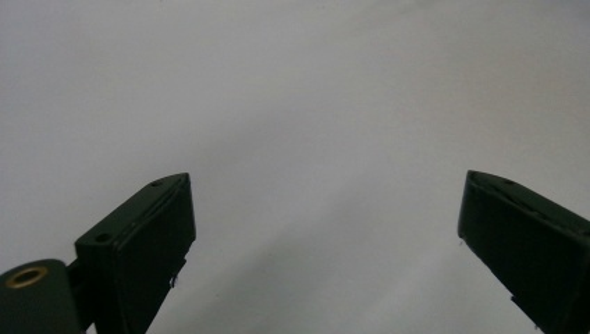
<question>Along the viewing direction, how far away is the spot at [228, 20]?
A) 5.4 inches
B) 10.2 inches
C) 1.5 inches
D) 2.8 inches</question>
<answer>B) 10.2 inches</answer>
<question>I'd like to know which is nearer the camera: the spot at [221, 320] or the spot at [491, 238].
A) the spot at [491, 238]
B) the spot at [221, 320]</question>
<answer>A) the spot at [491, 238]</answer>
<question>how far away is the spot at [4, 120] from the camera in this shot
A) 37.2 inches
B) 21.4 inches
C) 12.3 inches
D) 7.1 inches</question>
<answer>D) 7.1 inches</answer>
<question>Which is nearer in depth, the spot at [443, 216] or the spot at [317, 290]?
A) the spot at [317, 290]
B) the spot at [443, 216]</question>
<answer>A) the spot at [317, 290]</answer>
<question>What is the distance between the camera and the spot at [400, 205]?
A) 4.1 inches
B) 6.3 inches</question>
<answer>B) 6.3 inches</answer>
